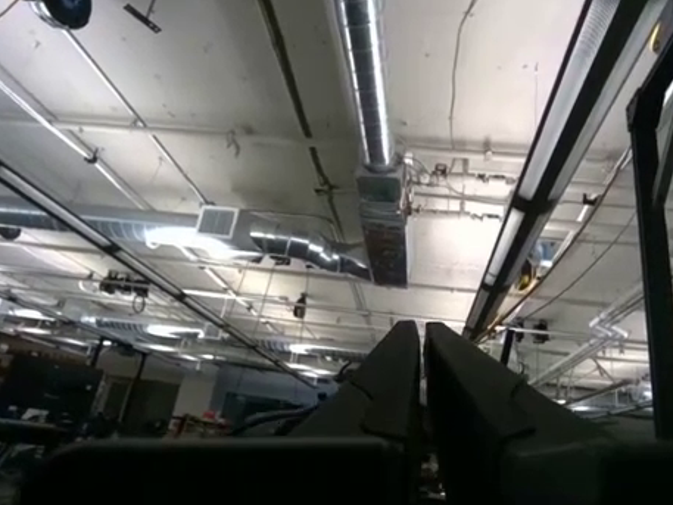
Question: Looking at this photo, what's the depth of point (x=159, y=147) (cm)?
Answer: 318.8

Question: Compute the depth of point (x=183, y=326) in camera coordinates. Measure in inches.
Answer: 215.5

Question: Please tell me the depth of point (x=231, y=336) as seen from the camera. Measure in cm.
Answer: 531.9

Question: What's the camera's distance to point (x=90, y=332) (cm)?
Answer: 543.9

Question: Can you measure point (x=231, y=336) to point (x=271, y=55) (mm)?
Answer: 3604

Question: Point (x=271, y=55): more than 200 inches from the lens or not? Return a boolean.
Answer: False

